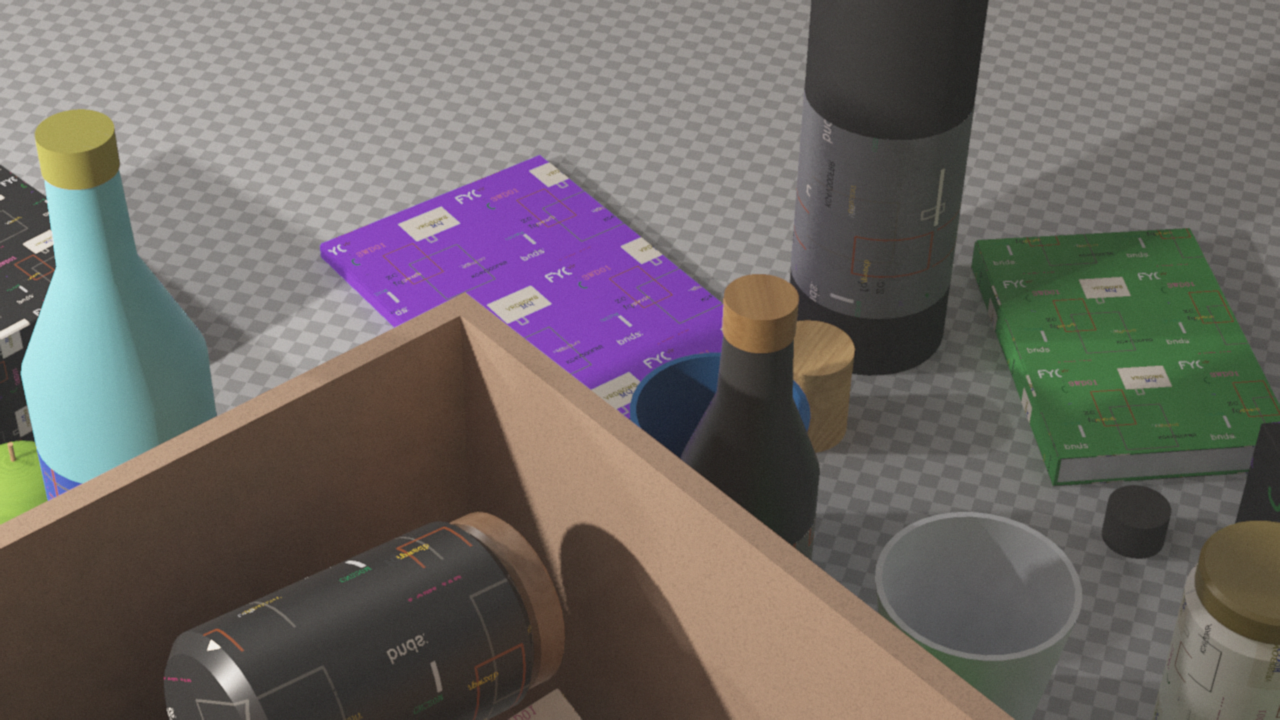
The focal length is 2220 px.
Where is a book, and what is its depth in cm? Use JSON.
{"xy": [1124, 355], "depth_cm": 119.6}
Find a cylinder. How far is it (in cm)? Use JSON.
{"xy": [1136, 521], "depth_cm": 109.6}
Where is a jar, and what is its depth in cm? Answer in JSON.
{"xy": [383, 635], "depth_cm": 79.6}
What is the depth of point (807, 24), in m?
1.488
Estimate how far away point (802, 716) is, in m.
0.820
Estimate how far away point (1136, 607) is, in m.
1.080
